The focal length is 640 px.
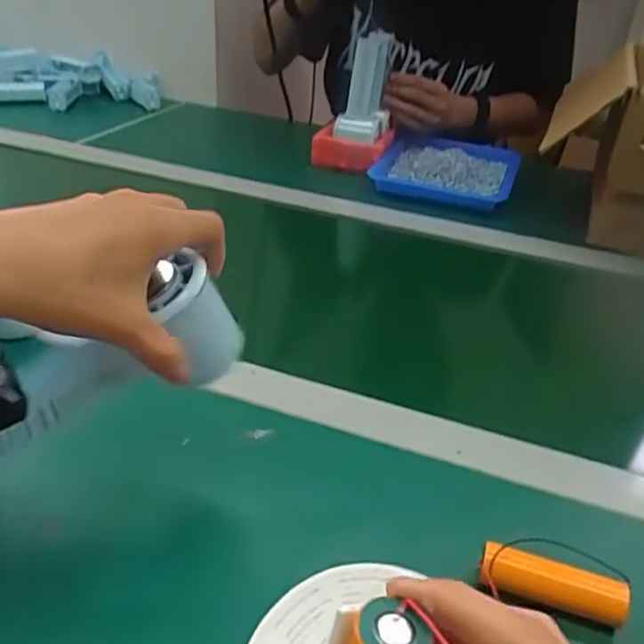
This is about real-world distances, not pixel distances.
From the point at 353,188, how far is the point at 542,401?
1.594 ft

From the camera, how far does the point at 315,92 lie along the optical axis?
1222mm

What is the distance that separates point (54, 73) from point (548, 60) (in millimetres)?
818

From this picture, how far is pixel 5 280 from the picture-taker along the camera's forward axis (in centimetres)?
25.4

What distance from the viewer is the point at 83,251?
0.260 meters

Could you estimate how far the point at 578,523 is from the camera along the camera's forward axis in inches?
15.28

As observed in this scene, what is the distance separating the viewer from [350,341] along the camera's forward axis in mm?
1076

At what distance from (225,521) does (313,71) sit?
3.141 ft

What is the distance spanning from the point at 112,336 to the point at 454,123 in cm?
81.0

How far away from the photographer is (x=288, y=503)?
1.312 feet

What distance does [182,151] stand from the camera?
1077mm

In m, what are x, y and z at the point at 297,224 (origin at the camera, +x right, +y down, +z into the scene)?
(-0.031, -0.122, 0.797)

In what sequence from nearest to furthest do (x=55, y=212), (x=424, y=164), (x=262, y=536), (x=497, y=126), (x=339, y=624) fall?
(x=339, y=624)
(x=55, y=212)
(x=262, y=536)
(x=424, y=164)
(x=497, y=126)

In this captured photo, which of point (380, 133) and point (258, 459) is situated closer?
point (258, 459)

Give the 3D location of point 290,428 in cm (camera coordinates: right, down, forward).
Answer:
(-2.1, 7.2, 43.3)

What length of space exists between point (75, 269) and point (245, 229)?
564 mm

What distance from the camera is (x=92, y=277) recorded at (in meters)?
0.260

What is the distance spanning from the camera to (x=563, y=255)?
2.349ft

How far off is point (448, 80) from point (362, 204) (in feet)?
1.362

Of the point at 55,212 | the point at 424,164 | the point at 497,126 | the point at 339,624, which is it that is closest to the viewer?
the point at 339,624

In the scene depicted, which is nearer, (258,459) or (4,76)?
(258,459)

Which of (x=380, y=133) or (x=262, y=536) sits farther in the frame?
(x=380, y=133)

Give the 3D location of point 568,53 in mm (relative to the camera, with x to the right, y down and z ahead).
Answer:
(401, -435, 1033)
